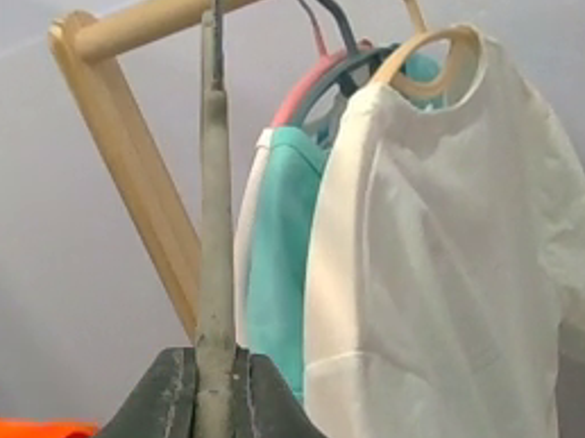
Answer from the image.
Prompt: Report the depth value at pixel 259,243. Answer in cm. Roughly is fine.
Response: 43 centimetres.

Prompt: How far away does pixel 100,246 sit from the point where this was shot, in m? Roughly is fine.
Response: 1.01 metres.

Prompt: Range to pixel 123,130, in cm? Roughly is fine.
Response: 68 centimetres.

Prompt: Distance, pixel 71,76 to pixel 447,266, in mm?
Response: 350 millimetres.

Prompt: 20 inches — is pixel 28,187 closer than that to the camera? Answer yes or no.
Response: No.

